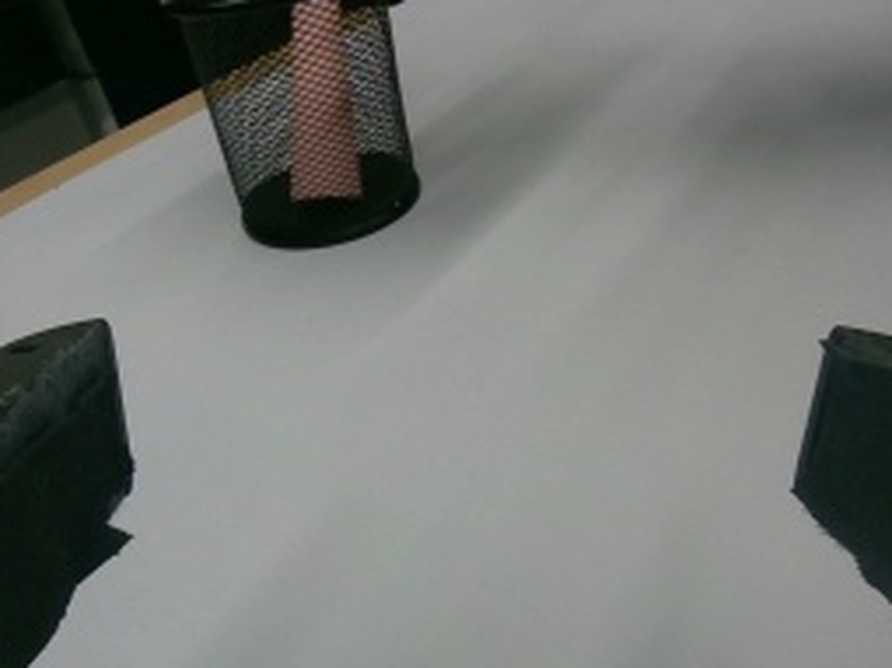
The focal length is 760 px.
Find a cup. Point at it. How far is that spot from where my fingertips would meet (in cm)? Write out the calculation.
Where the fingertips would meet: at (477, 401), depth ≈ 11.2 cm
Cup: at (250, 148), depth ≈ 30.6 cm
Forward = object depth − fingertip depth = 30.6 − 11.2 = 19.4 cm
Right of the fingertips ≈ -7.4 cm
Down from the fingertips ≈ -9.9 cm
Distance = √(forward² + right² + down²) = √(19.4² + (-7.4)² + (-9.9)²) = 23.0 cm
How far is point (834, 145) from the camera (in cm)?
32.1
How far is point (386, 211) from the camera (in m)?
0.33
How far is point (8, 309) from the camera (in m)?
0.33
